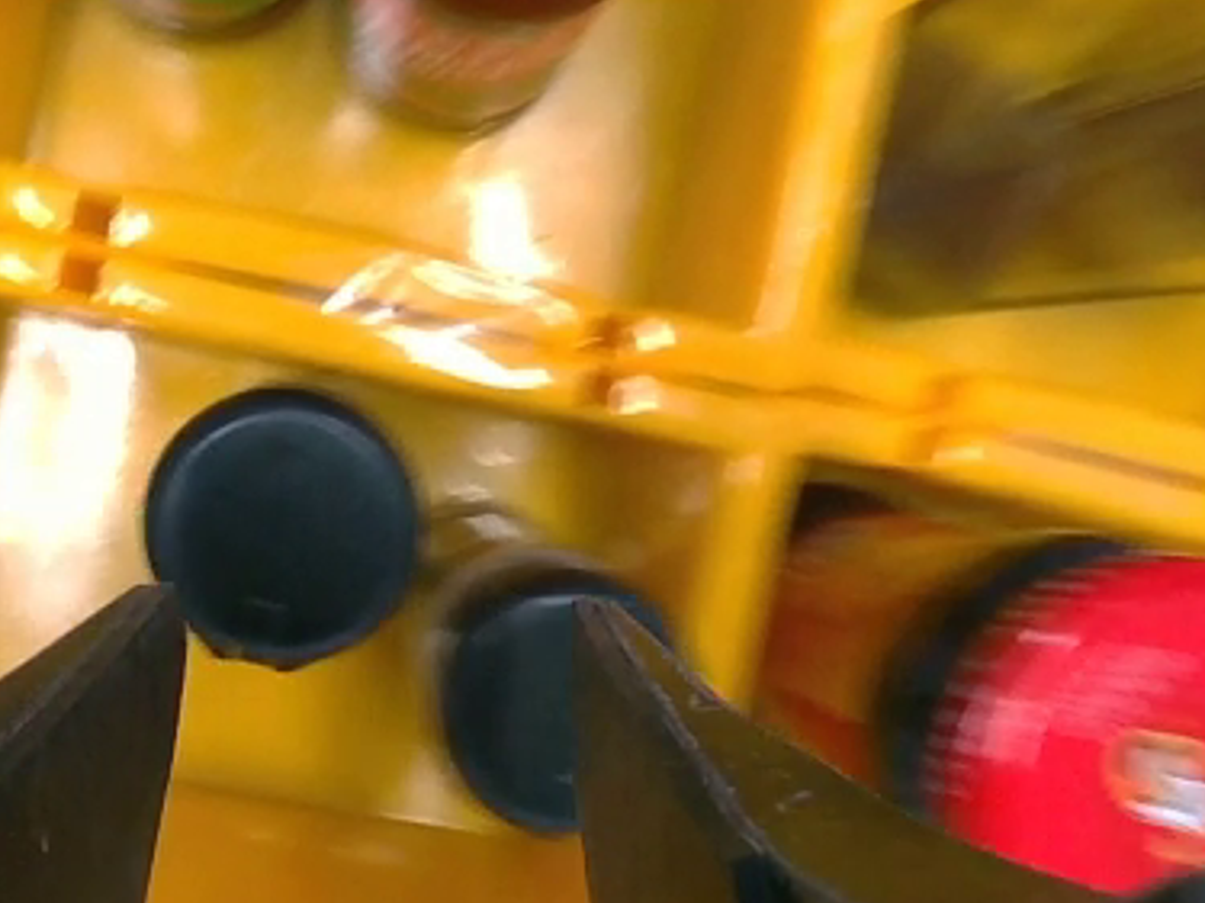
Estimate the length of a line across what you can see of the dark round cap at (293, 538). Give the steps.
Real size ≈ 4.0 cm
Opposite edges: (207, 409), (358, 636)
Apparent size = sqrt((358 - 207)^2 + (636 - 409)^2) = 273 px
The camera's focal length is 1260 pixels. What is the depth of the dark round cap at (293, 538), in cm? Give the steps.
Distance = focal length * real size / apparent size = 1260 * 4.0 / 273 = 18.5 cm
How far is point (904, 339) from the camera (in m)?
0.303
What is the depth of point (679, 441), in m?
0.219
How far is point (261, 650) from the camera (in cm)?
18.4
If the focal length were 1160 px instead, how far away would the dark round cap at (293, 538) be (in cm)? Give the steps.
Distance = focal length * real size / apparent size = 1160 * 4.0 / 273 = 17.0 cm
